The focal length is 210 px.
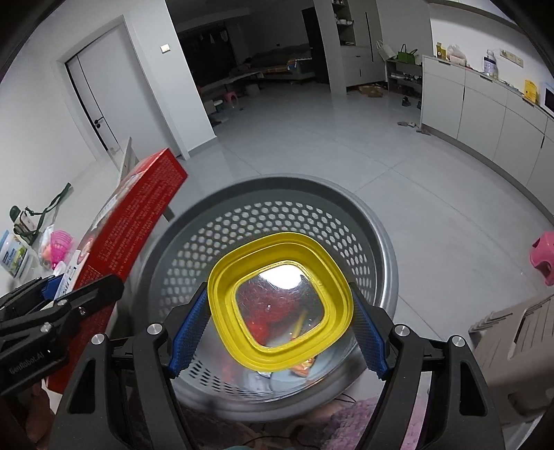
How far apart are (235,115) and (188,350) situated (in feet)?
11.036

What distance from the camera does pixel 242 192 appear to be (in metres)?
0.274

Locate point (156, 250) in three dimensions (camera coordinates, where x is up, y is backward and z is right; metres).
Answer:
(-0.017, -0.227, -0.147)

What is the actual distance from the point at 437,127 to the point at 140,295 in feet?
7.887

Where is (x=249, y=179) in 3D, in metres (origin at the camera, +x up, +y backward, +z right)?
(0.072, -0.265, -0.036)

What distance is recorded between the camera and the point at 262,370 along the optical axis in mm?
89

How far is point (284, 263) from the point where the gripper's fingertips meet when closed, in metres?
0.020

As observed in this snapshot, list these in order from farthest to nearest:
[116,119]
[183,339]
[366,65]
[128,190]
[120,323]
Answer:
[366,65] > [116,119] > [120,323] > [128,190] > [183,339]

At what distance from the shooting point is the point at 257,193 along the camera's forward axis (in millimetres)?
274

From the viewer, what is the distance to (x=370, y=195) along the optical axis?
1.194 metres

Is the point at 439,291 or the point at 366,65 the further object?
the point at 366,65

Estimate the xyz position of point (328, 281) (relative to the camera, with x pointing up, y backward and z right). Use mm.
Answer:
(-25, -116, 29)

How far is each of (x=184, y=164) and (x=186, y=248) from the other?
7.170ft

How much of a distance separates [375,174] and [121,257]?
148.6cm

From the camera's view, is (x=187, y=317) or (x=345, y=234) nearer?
(x=187, y=317)

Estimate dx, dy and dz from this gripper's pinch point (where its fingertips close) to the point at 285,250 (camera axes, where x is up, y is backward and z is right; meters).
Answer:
(0.028, -0.001, 0.004)

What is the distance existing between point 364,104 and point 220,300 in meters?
3.037

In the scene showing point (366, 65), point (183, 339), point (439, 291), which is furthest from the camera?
point (366, 65)

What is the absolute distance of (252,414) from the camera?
0.099 m

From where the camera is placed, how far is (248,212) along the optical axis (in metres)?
0.292

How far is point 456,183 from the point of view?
109.7 centimetres

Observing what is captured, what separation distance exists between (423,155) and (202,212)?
1.814 metres

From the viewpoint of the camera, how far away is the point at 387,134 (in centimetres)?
165.0

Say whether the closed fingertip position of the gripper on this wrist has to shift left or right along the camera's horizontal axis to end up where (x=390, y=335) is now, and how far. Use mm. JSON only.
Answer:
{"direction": "right", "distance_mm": 44}

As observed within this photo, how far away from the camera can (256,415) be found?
9.8 centimetres

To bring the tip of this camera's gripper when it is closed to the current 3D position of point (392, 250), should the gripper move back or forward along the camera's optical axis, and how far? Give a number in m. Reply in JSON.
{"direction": "forward", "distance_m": 0.031}

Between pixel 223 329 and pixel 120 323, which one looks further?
pixel 120 323
